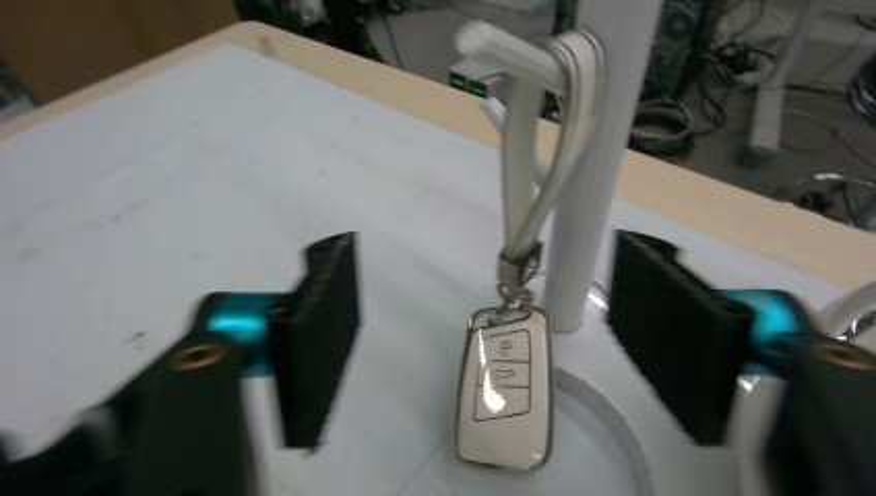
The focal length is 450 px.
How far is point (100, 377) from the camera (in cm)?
23.0
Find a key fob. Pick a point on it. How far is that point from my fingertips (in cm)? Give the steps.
Where the fingertips would meet: at (472, 273), depth ≈ 11.2 cm
Key fob: at (507, 383), depth ≈ 18.9 cm
Forward = object depth - fingertip depth = 18.9 - 11.2 = 7.7 cm
Right of the fingertips ≈ 2.1 cm
Down from the fingertips ≈ 5.1 cm
Total distance = sqrt(forward^2 + right^2 + down^2) = sqrt(7.7^2 + 2.1^2 + 5.1^2) = 9.5 cm
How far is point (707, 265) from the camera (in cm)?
24.9
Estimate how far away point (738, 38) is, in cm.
169.9
